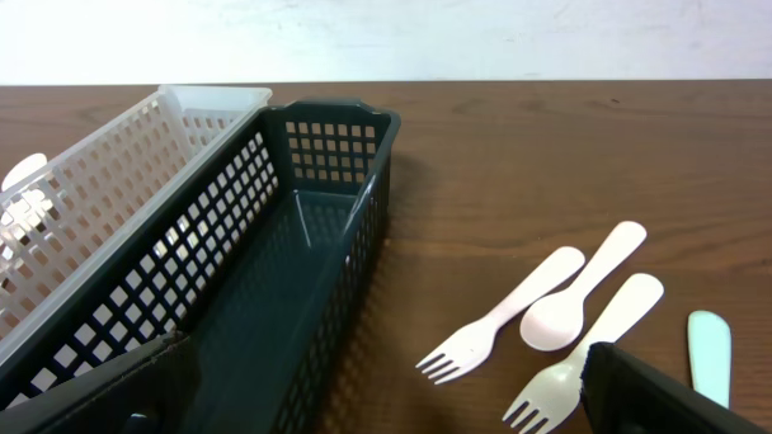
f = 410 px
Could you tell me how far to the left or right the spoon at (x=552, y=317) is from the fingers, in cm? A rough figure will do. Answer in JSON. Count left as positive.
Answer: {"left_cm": -11}
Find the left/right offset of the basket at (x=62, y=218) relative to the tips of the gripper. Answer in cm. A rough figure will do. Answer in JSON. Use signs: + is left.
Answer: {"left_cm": 25}
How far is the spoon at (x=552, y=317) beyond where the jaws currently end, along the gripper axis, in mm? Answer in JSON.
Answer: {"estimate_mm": 150}
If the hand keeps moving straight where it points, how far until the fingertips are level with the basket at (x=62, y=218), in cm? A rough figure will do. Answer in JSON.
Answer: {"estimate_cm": 21}
